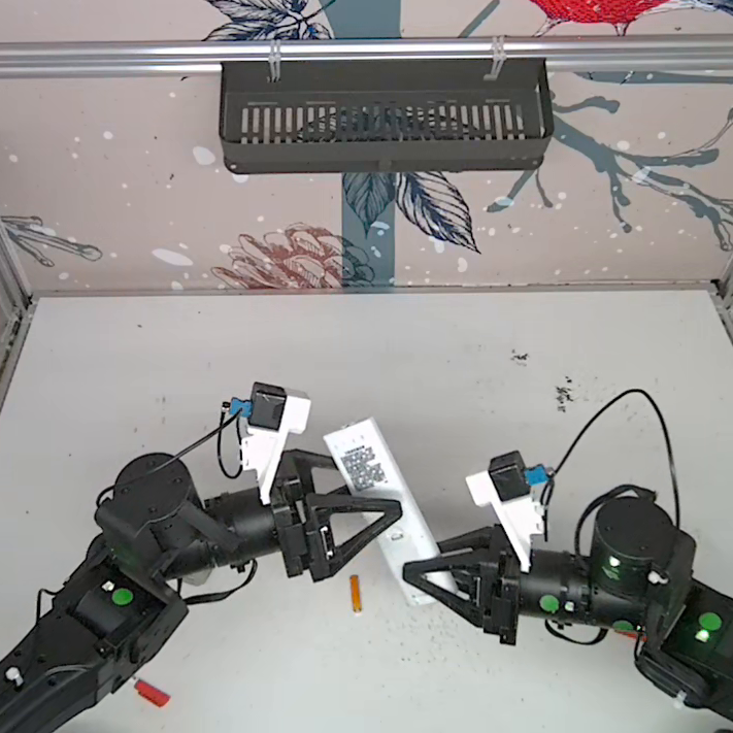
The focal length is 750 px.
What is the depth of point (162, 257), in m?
1.25
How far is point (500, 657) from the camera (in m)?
0.86
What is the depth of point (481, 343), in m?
1.19
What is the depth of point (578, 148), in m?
1.10
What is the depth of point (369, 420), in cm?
65.1
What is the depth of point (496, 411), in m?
1.10
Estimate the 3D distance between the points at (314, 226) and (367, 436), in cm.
63.4
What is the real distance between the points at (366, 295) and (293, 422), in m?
0.71
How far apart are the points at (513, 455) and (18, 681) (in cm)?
41.2
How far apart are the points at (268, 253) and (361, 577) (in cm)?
56.8
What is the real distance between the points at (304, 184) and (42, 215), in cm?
42.7
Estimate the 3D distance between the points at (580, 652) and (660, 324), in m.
0.57
